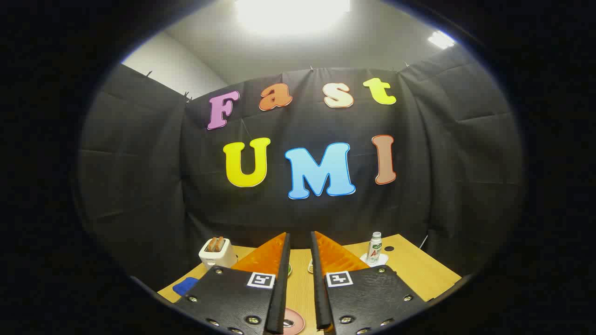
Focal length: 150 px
| the small bottle at (374, 248) to the spot at pixel (230, 192) dist | 88.0 cm. |
| camera depth of the spot at pixel (223, 114) | 97.6 cm. |
| point-to-point distance the white toaster at (214, 257)–the spot at pixel (195, 248) | 71.6 cm. |
| camera depth of the white toaster at (214, 257) | 45.8 cm. |
| the small bottle at (374, 248) camera distance | 56.3 cm. |
| distance between the spot at pixel (289, 126) and the spot at pixel (186, 254) | 133.4 cm. |
| the spot at pixel (289, 126) distance to camera | 90.7 cm. |
| line length the spot at pixel (223, 114) to the spot at pixel (336, 144) | 87.3 cm. |
